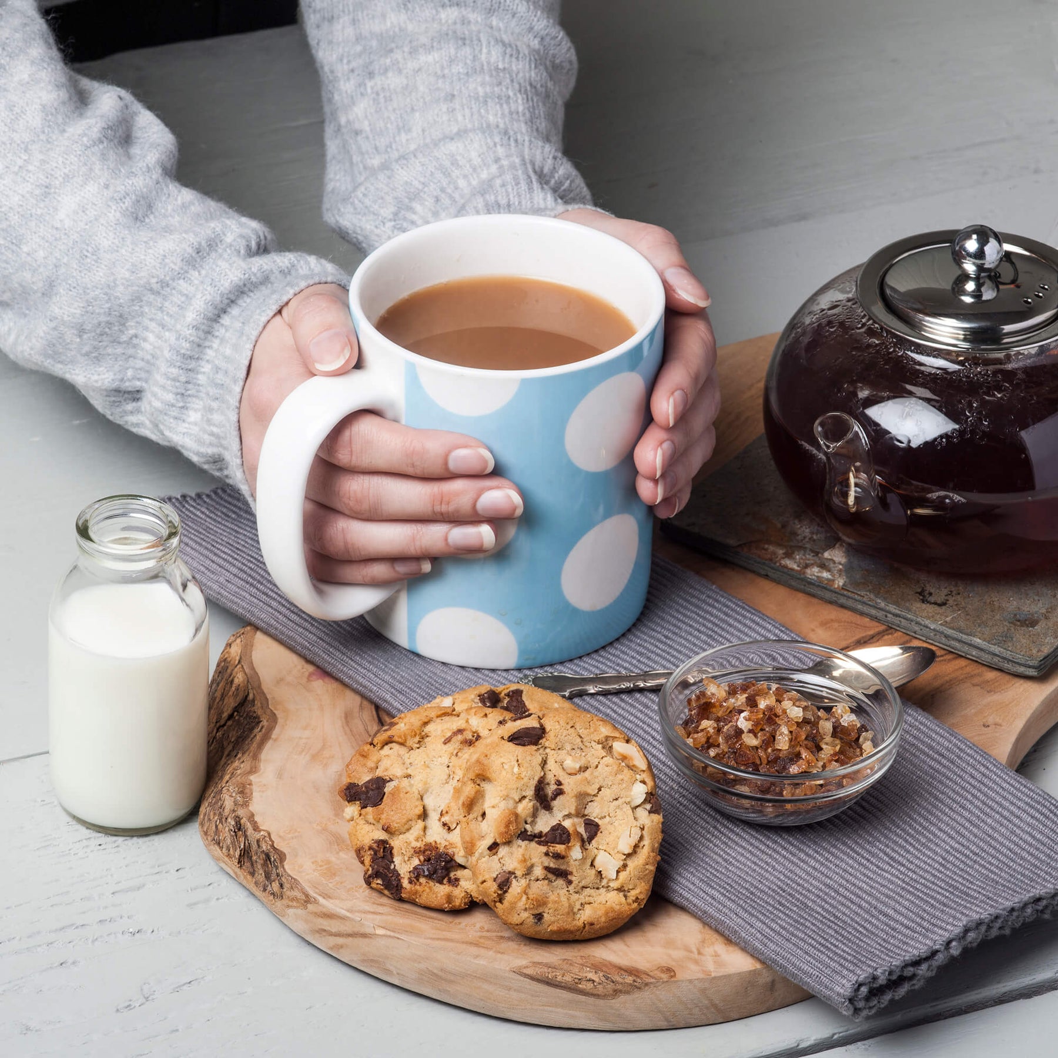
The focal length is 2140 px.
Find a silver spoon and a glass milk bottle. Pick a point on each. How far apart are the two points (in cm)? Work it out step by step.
Silver spoon: pixel (833, 669), depth: about 72.4 cm
Glass milk bottle: pixel (127, 671), depth: about 67.1 cm
Offset in the image plane: about 22.8 cm
Depth offset = 72.4 - 67.1 = 5.3 cm
Straight-line distance = sqrt(offset in the image plane^2 + depth offset^2) = sqrt(22.8^2 + 5.3^2) = 23.4 cm
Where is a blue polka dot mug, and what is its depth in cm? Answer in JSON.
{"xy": [527, 438], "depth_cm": 69.2}
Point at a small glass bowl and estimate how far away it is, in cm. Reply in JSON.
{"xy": [813, 686], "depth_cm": 72.5}
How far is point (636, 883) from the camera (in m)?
0.650
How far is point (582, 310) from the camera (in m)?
0.740
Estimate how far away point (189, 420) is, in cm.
80.5
